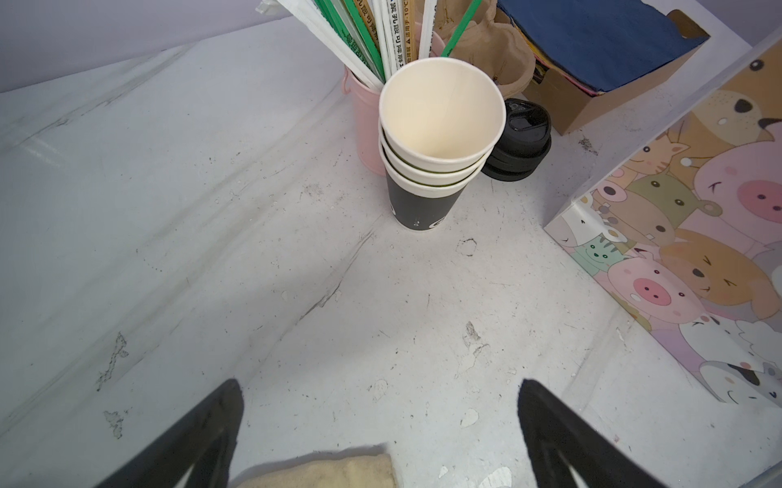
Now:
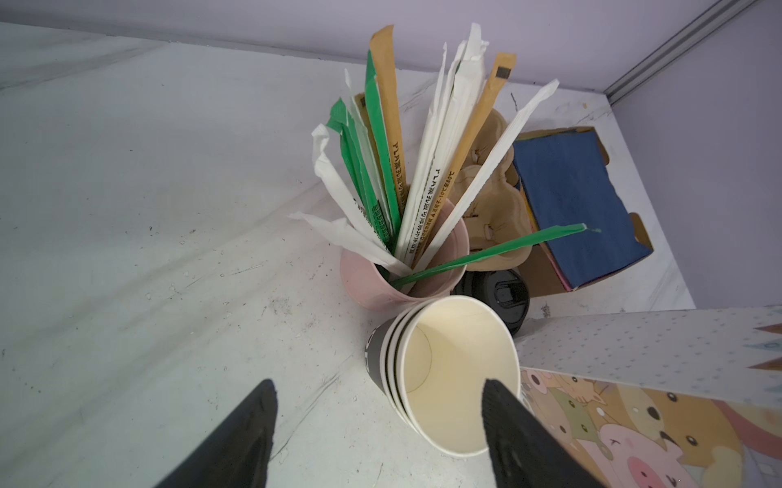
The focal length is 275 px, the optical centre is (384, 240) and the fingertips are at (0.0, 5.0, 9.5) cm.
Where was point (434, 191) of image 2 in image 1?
[398, 17]
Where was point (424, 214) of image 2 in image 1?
[398, 38]
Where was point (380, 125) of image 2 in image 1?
out of view
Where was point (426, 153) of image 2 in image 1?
out of view
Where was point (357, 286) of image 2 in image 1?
[372, 152]
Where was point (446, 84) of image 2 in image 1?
out of view
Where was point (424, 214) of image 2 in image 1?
[398, 39]
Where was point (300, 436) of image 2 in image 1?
[349, 280]
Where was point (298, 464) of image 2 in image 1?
[352, 300]
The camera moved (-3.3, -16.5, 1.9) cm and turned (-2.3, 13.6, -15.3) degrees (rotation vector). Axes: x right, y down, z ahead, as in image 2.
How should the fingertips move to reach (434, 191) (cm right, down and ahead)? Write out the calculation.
In image 1: (398, 17)
Lens distortion: small
With the camera's turn undone = (398, 17) rotated by (2.3, -13.6, 15.3) degrees = (394, 4)
Shift in y = 4 - 191 = -187 px
Pixels from centre = 4 - 240 = -236 px
Depth = (focal length * move down - pixels from centre * move ahead) / shift = (275 * (-16.5) - (-236) * 1.9) / (-187) = (-4537.5 - (-448.4)) / (-187) = -4089.1 / (-187) = 21.9 cm
Right of the camera ~ 4.0 cm
Down from the camera ~ -3.7 cm
Offset = (right, down, depth) - fingertips = (4.0, -3.7, 21.9) - (0.0, 5.0, 9.5) = (4.0, -8.7, 12.4) cm
Between the fingers? no
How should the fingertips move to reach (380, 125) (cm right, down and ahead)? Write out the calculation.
In image 1: out of view, so can't triangulate
Depth by eye ~ 14.9 cm
Right of the camera ~ -0.2 cm
Down from the camera ~ -5.9 cm
Offset = (right, down, depth) - fingertips = (-0.2, -5.9, 14.9) - (0.0, 5.0, 9.5) = (-0.2, -10.9, 5.4) cm
Between the fingers? no
